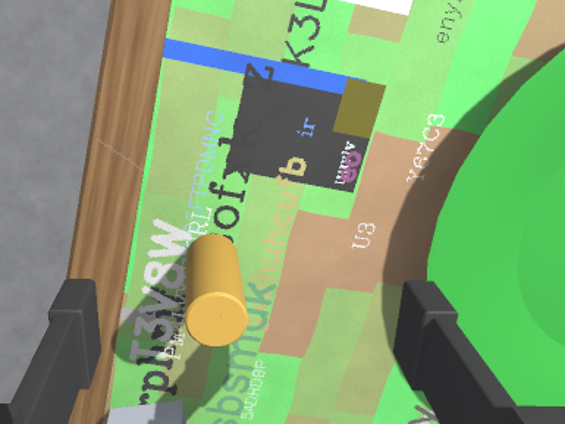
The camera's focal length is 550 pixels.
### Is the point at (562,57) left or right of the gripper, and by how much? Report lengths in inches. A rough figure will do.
4 to the right

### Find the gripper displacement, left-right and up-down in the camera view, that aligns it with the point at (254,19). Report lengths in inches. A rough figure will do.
0 to the right and 3 up

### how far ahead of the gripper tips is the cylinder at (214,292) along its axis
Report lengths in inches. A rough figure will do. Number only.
1

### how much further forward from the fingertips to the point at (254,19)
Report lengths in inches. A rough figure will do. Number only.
3

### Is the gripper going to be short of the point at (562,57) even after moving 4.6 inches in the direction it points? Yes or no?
No

